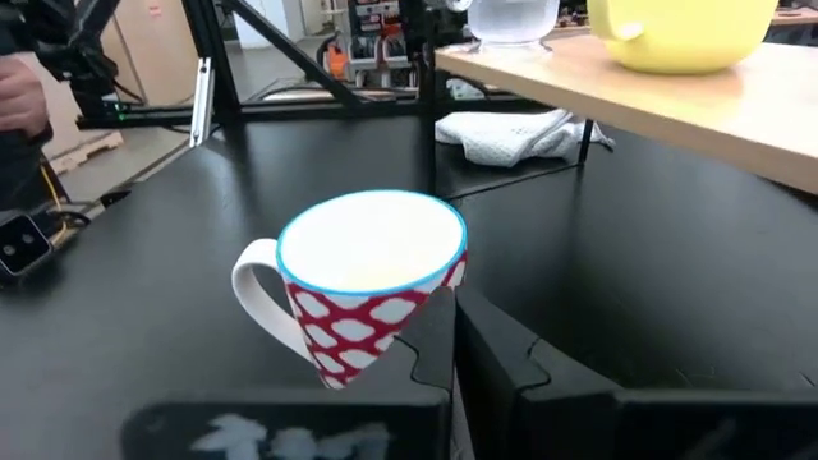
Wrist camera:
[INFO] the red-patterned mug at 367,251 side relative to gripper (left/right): Left
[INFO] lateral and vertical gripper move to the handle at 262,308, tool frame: Left 92mm; down 63mm
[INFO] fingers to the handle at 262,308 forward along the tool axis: 100mm
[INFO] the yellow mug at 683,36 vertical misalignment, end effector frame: Up 76mm
